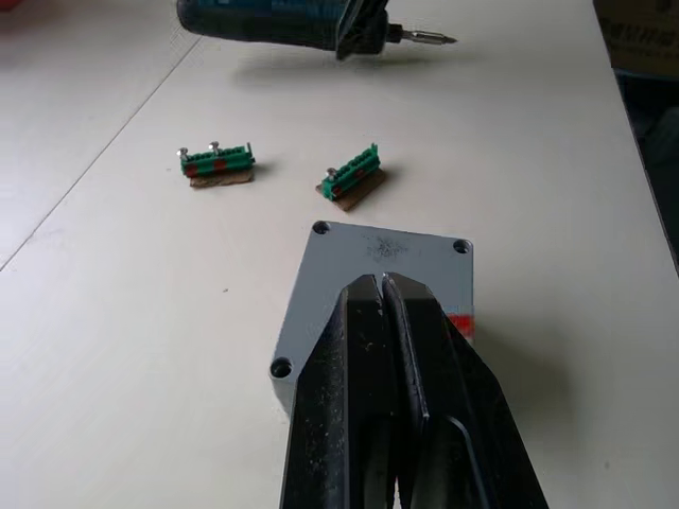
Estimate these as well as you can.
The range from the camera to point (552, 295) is 9 inches.
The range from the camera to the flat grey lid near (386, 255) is 7 inches.
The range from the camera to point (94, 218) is 11 inches.
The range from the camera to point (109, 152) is 12 inches.
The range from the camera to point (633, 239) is 10 inches.
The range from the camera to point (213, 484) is 7 inches.
